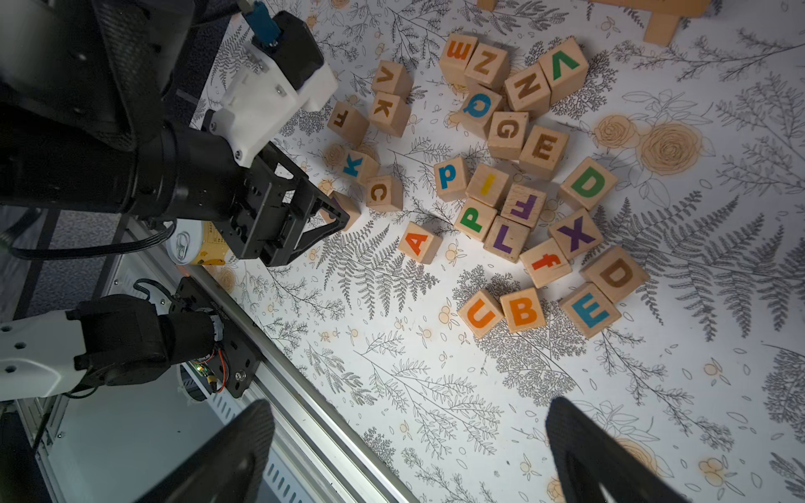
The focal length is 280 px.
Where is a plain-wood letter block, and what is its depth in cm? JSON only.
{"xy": [588, 308], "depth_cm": 21.4}
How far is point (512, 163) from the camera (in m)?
0.272
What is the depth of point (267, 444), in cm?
9.4
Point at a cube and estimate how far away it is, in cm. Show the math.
Position in the image: (563, 63)
Edge pixels: (550, 50), (574, 91)
Apparent size = √((574 − 550)² + (91 − 50)²) = 48 px
True size ≈ 3.9 cm
Distance from the camera = focal length × true size ÷ apparent size = 280 × 3.9 ÷ 48 = 22.8 cm
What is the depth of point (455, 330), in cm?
28.2
